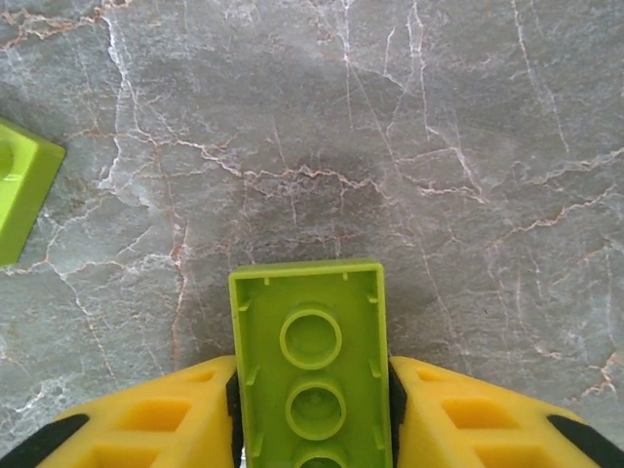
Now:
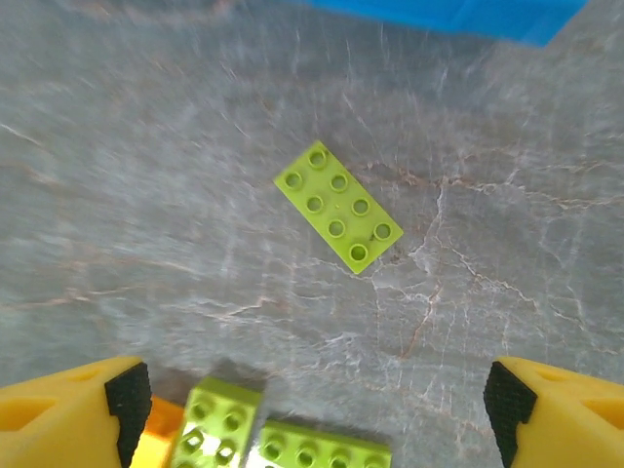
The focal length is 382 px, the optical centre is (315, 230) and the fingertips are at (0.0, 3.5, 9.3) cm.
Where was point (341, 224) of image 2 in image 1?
out of view
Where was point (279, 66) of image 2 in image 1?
out of view
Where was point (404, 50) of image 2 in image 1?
out of view
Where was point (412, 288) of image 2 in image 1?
[133, 248]
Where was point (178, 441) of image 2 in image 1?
out of view
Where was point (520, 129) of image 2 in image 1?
out of view
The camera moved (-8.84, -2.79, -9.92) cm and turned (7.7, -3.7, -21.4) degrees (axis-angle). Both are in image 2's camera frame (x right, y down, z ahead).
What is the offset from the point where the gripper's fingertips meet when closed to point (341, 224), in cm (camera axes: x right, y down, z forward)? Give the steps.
In image 1: out of view, so can't triangulate
Depth by eye ≈ 18.9 cm
Right of the camera = (x - centre x) · depth / focal length = (341 - 315) · 18.9 / 382 = 1.3 cm
Down from the camera = (y - centre y) · depth / focal length = (224 - 230) · 18.9 / 382 = -0.3 cm
From the fingertips = (right, down, depth) - fingertips = (1.3, -0.3, 18.9) - (0.0, 3.5, 9.3) = (1.3, -3.8, 9.6) cm
Between the fingers? no
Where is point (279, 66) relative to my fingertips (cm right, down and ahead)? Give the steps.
In image 1: out of view, so can't triangulate
Depth by eye ≈ 20.7 cm
Right of the camera = (x - centre x) · depth / focal length = (279 - 315) · 20.7 / 382 = -2.0 cm
Down from the camera = (y - centre y) · depth / focal length = (66 - 230) · 20.7 / 382 = -8.9 cm
From the fingertips = (right, down, depth) - fingertips = (-2.0, -8.9, 20.7) - (0.0, 3.5, 9.3) = (-2.0, -12.4, 11.4) cm
Between the fingers? no
